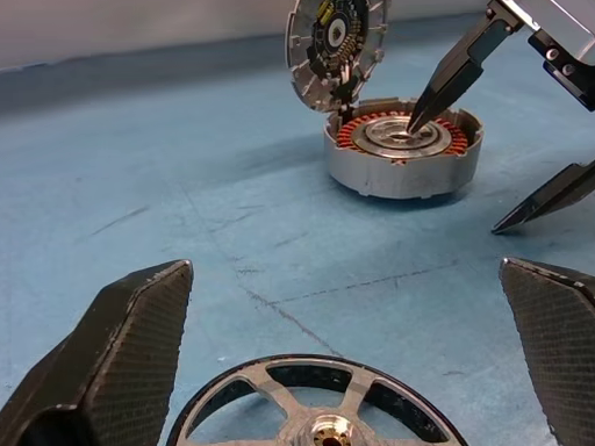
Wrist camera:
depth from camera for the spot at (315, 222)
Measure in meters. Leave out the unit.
0.255

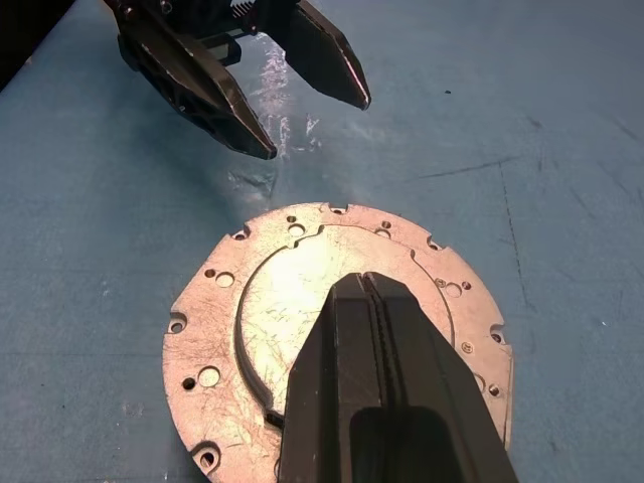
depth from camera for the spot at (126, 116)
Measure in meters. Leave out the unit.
0.201

